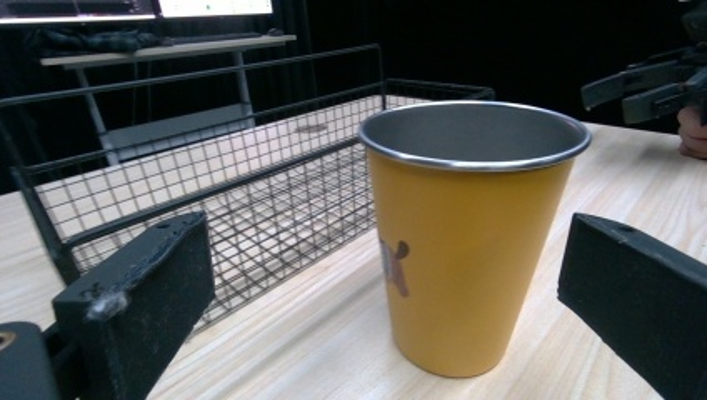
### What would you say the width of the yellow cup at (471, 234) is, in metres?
about 0.068m

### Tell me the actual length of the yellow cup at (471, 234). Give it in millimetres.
about 120mm

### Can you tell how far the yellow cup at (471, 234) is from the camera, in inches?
about 4.7in

